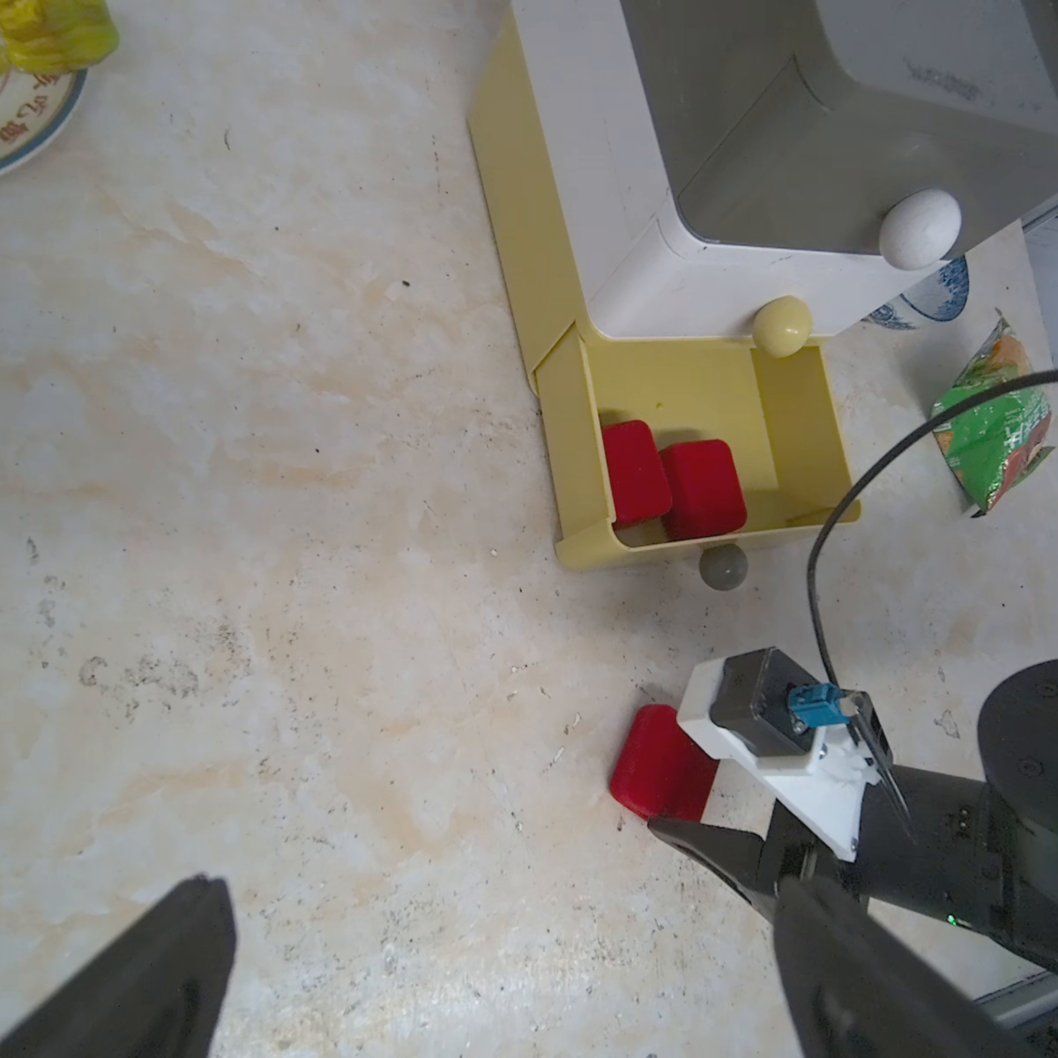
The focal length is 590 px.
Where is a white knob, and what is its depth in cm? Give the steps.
Pixel: (920, 226)
Opposite edges: (896, 204), (945, 253)
Apparent size = √((945 − 896)² + (253 − 204)²) = 69 px
True size ≈ 2.9 cm
Depth = focal length × true size ÷ apparent size = 590 × 2.9 ÷ 69 = 24.8 cm
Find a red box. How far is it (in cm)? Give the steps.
Pixel: (709, 509)
Opposite edges: (695, 441), (707, 536)
Apparent size = √((707 − 695)² + (536 − 441)²) = 96 px
True size ≈ 5.6 cm
Depth = focal length × true size ÷ apparent size = 590 × 5.6 ÷ 96 = 34.4 cm
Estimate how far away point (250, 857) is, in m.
0.27
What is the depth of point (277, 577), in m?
0.29
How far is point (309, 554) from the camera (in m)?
0.30
